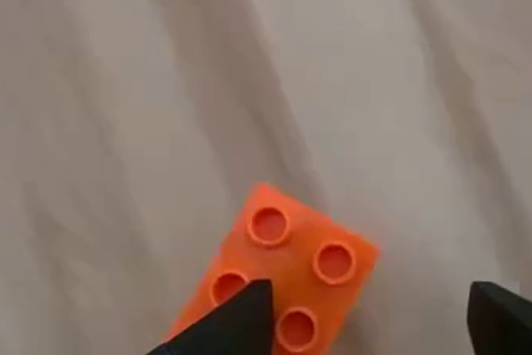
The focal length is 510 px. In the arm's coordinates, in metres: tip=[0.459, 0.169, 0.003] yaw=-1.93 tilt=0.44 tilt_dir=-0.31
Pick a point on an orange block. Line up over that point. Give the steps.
Orange block: pixel (273, 299)
Spot straight below the gripper: (370, 301)
Error right in the image ≈ -0.020 m
Error up in the image ≈ 0.001 m
Image right, in the arm's axes = (cos(yaw), sin(yaw)) = (cos(-1.93), sin(-1.93)) = (-0.352, -0.936)
Image up, in the arm's axes = (-sin(yaw), cos(yaw)) = (0.936, -0.352)
Move = error right × image right + error up × image up = -0.020 × (-0.352, -0.936) + 0.001 × (0.936, -0.352) = (0.008, 0.018) m
Goal = tip + move = (0.459, 0.169) + (0.008, 0.018) = (0.467, 0.187) m
Length of the move = √(0.008² + 0.018²) = 0.01970 m
Lined up to begin with (within 0.02 m)? 0.01970 < 0.02, so yes
